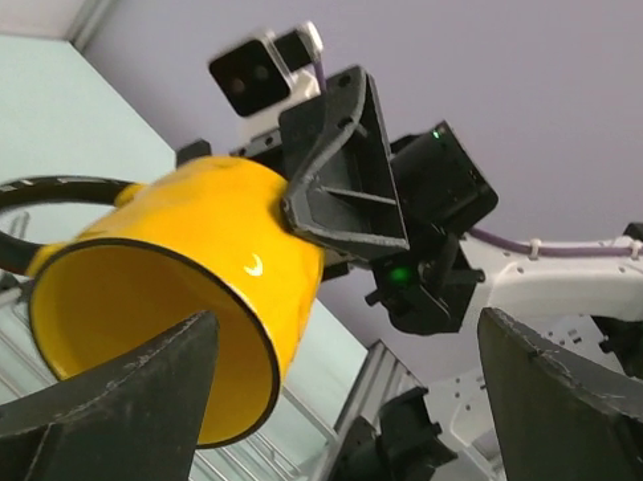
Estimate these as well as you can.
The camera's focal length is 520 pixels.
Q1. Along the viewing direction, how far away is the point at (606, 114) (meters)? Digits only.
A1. 0.712

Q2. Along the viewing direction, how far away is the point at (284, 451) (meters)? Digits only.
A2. 0.584

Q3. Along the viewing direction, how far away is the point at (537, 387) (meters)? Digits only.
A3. 0.098

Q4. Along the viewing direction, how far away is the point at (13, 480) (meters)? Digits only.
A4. 0.062

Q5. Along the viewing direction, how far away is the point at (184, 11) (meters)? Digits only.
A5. 0.840

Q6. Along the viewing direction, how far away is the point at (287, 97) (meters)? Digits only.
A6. 0.327

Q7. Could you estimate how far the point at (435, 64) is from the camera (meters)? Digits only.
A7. 0.758

